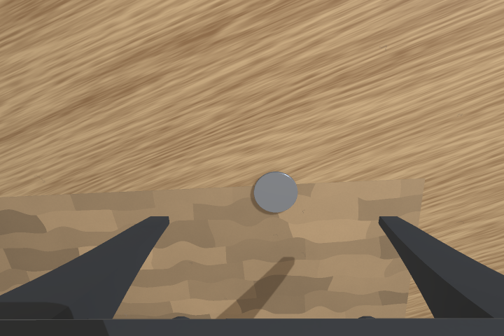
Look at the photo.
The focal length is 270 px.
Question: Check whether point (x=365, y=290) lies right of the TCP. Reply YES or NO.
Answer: YES.

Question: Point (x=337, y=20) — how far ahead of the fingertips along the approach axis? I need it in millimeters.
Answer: 34 millimeters.

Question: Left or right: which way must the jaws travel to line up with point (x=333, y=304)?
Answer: Right.

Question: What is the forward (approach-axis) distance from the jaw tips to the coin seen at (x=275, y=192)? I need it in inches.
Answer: 1.3 inches.

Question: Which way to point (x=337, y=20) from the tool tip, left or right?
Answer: Right.

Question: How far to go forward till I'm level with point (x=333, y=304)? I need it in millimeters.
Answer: 38 millimeters.

